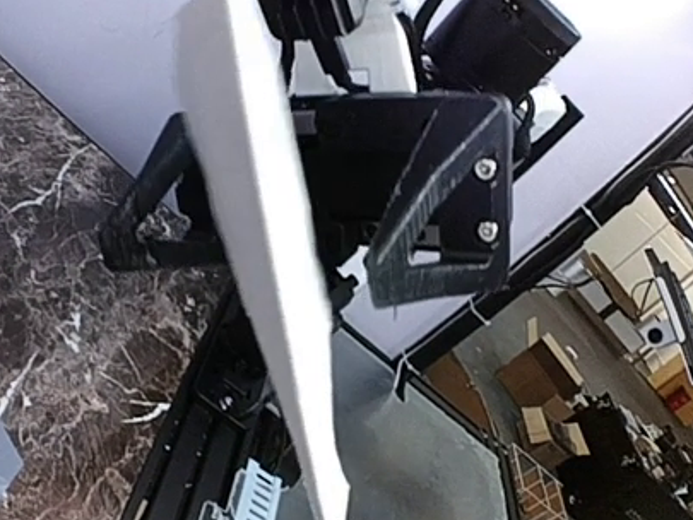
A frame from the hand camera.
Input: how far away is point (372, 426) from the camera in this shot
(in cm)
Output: 69.9
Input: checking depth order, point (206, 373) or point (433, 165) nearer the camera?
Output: point (433, 165)
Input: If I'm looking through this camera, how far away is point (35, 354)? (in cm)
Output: 40.5
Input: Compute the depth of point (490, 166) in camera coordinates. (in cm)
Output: 18.7
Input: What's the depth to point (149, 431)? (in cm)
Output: 44.7
